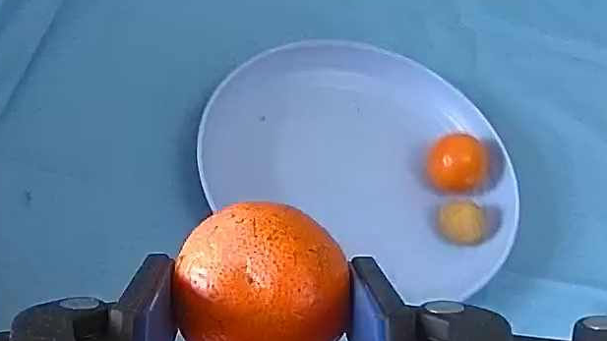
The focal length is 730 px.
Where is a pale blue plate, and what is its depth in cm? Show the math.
Pixel: (326, 129)
Edge pixels: (216, 88), (515, 231)
Size in the image = √((515 − 216)² + (231 − 88)²) = 331 px
Actual size ≈ 19.9 cm
Distance = focal length × actual size ÷ size in the image = 730 × 19.9 ÷ 331 = 43.9 cm
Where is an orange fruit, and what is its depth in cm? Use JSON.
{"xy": [261, 284], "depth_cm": 12.5}
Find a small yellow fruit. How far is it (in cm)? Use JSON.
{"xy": [462, 222], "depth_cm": 41.1}
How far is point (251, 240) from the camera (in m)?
0.13
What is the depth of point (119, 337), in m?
0.10
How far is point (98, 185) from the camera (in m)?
0.41
